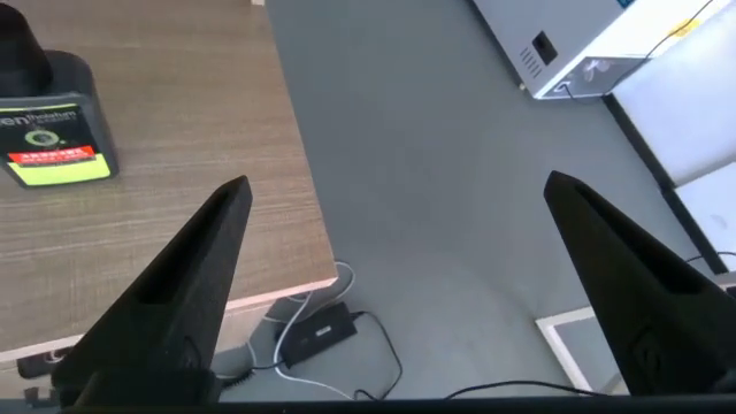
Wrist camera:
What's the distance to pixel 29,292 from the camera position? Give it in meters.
That's 0.247 meters.
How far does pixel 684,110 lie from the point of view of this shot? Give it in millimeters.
Close to 1794 millimeters.
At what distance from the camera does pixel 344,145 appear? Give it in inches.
Estimated at 52.2 inches.
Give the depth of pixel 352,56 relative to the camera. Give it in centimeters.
I'd say 153.7 centimeters.
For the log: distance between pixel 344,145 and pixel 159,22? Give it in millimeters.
Straight line: 964 millimeters.
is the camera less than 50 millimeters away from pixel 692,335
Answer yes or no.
No
